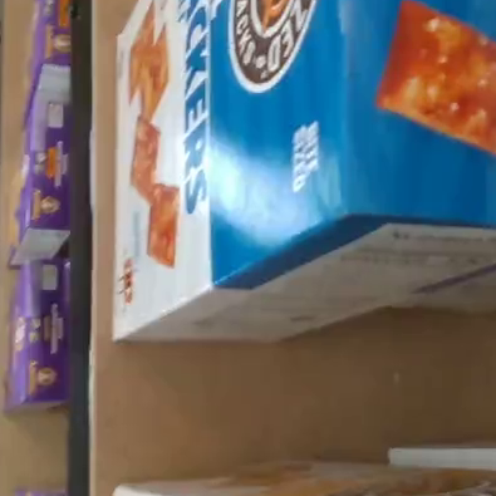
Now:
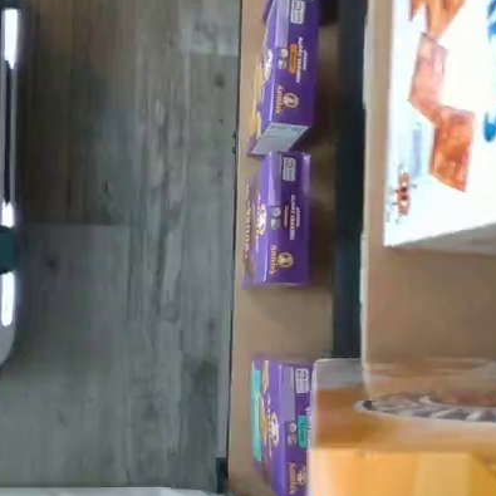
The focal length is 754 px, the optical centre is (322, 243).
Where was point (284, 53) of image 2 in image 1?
[41, 157]
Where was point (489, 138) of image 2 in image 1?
[190, 210]
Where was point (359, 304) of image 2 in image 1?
[89, 410]
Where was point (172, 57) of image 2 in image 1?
out of view
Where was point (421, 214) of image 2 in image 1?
[141, 299]
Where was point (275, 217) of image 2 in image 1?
[34, 330]
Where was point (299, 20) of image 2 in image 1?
[58, 124]
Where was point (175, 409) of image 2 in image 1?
out of view
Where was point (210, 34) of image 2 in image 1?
out of view
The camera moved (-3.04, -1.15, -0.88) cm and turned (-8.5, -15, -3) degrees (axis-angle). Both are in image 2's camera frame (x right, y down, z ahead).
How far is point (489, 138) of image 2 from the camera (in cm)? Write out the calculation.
Same point in image 1: (190, 210)
Lens distortion: small
Without the rotation = (190, 210) rotated by (8.5, 15, 3) degrees = (393, 95)
Shift in x = 393 - 489 = -96 px
Pixels from centre = 393 - 322 = 71 px
Depth = (focal length × move right - pixels from centre × move ahead) / shift = (754 × (-3.04) - 71 × (-0.88)) / (-96) = (-2292.16 - (-62.48)) / (-96) = -2229.68 / (-96) = 23.2 cm
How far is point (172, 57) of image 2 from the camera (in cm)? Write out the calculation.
Same point in image 1: out of view, so can't triangulate
Depth by eye ≈ 106.2 cm
